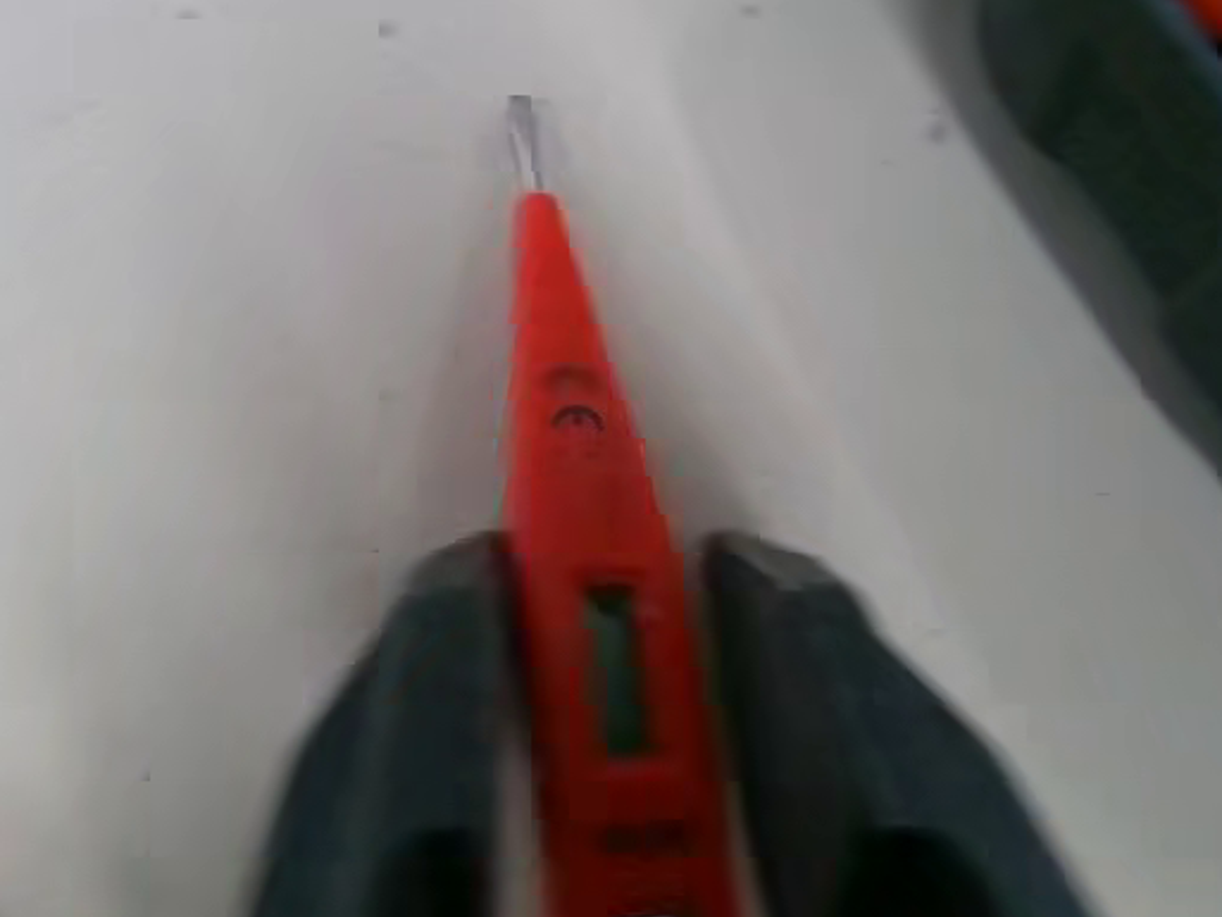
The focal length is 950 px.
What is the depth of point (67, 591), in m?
0.10
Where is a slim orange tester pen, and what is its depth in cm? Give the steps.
Pixel: (575, 489)
Opposite edges: (517, 588), (683, 570)
Apparent size = sqrt((683 - 517)^2 + (588 - 570)^2) = 167 px
Real size: about 1.5 cm
Distance from the camera = focal length * real size / apparent size = 950 * 1.5 / 167 = 8.5 cm
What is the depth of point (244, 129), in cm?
11.5
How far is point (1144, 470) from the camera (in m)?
0.10
